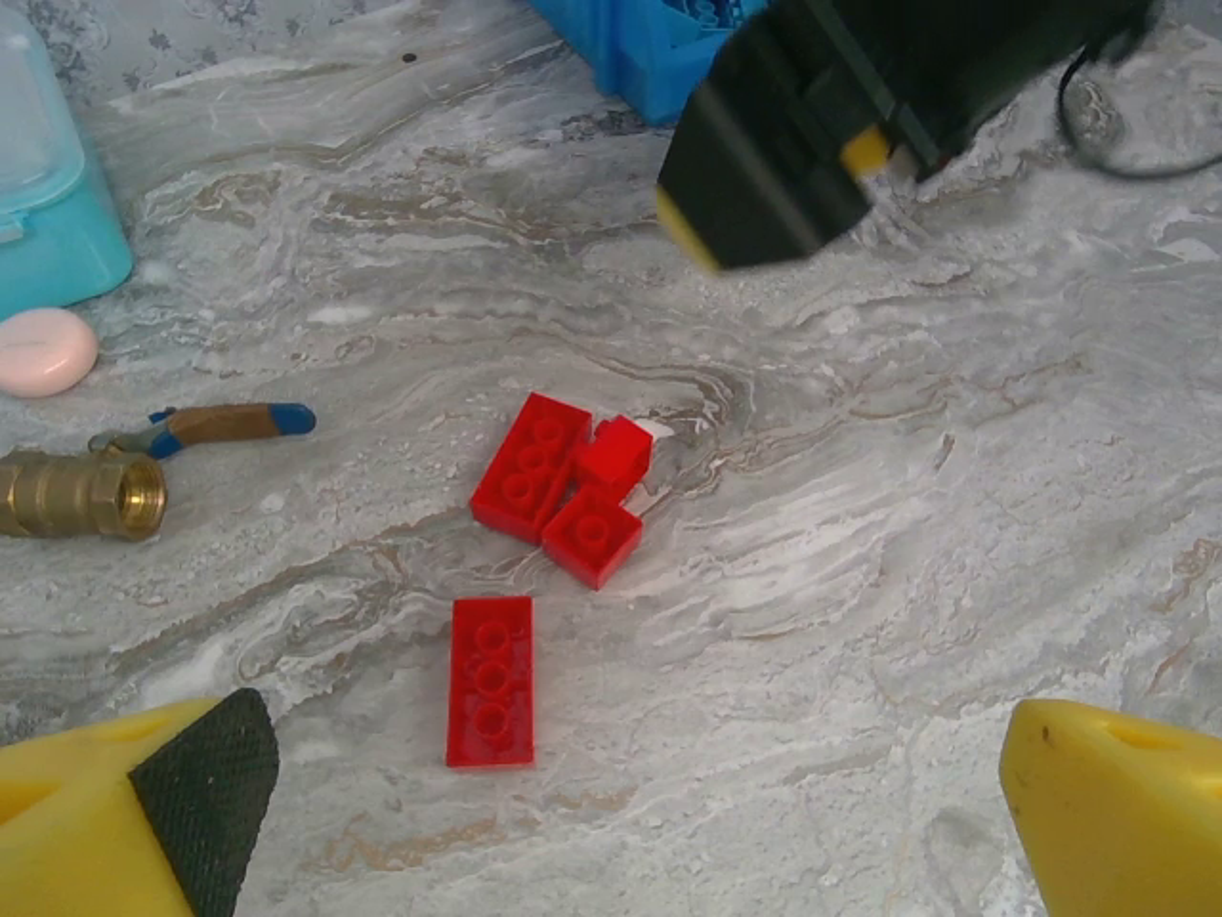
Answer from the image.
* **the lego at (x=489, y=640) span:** 0.063 m
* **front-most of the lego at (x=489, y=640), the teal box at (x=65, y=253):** the lego
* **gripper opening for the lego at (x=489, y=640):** 0.031 m
